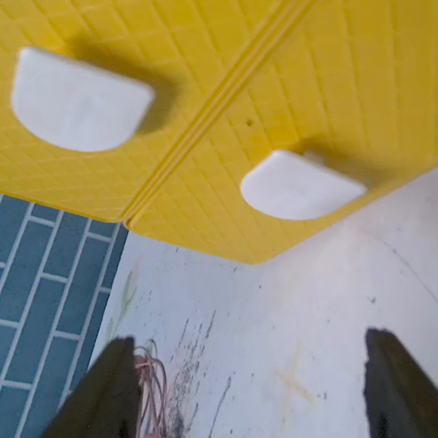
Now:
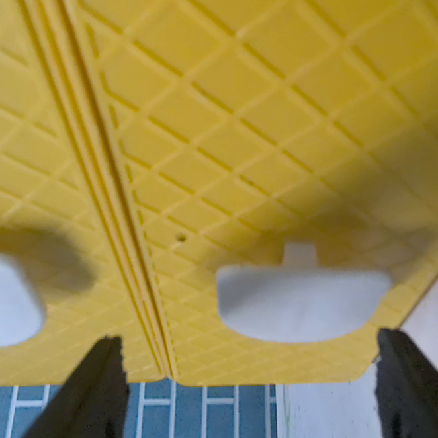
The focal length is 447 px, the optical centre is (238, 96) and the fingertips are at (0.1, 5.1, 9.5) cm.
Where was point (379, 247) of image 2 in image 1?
[357, 172]
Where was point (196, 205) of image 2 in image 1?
[280, 106]
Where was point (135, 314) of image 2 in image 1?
[158, 164]
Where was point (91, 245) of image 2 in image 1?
[188, 104]
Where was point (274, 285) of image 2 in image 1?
[299, 170]
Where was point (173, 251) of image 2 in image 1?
[234, 129]
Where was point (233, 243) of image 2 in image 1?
[277, 139]
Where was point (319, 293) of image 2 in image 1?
[320, 184]
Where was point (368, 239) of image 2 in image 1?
[355, 165]
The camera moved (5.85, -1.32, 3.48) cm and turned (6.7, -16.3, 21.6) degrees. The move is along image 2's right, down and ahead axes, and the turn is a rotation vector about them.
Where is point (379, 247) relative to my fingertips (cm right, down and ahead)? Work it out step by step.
In image 1: (357, 172)
Lens distortion: small
With the camera's turn undone = (357, 172) rotated by (-6.7, 16.3, -21.6) degrees = (546, 156)
Shift in x = 546 - 379 = 167 px
Pixels from centre = 546 - 238 = 308 px
Depth = (focal length * move right - pixels from centre * move ahead) / shift = (447 * 5.85 - 308 * 3.48) / 167 = (2614.95 - 1071.84) / 167 = 1543.11 / 167 = 9.2 cm
Right of the camera: about 2.9 cm
Down from the camera: about 2.9 cm
Offset = (right, down, depth) - fingertips = (2.9, 2.9, 9.2) - (0.1, 5.1, 9.5) = (2.8, -2.2, -0.3) cm
Between the fingers? no
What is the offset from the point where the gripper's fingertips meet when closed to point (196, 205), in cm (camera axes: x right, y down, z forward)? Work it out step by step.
In image 1: (280, 106)
Lens distortion: small
With the camera's turn undone = (280, 106) rotated by (-6.7, 16.3, -21.6) degrees = (424, 118)
Shift in x = 424 - 196 = 228 px
Pixels from centre = 424 - 238 = 186 px
Depth = (focal length * move right - pixels from centre * move ahead) / shift = (447 * 5.85 - 186 * 3.48) / 228 = (2614.95 - 647.28) / 228 = 1967.67 / 228 = 8.6 cm
Right of the camera = (x - centre x) * depth / focal length = (196 - 238) * 8.6 / 447 = -0.8 cm
Down from the camera = (y - centre y) * depth / focal length = (205 - 96) * 8.6 / 447 = 2.1 cm
Offset = (right, down, depth) - fingertips = (-0.8, 2.1, 8.6) - (0.1, 5.1, 9.5) = (-0.9, -3.0, -0.9) cm
Between the fingers? no
